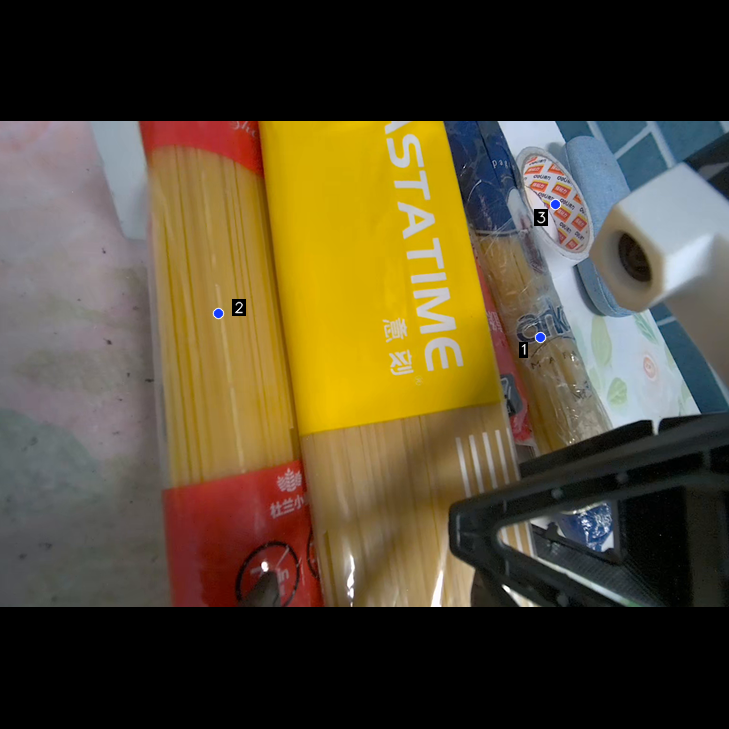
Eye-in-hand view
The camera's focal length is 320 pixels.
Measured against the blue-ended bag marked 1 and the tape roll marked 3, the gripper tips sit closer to the blue-ended bag.
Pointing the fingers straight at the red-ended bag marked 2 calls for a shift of 2.1 inches left and 2.4 inches up.
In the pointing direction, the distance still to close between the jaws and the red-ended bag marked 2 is 1.8 inches.
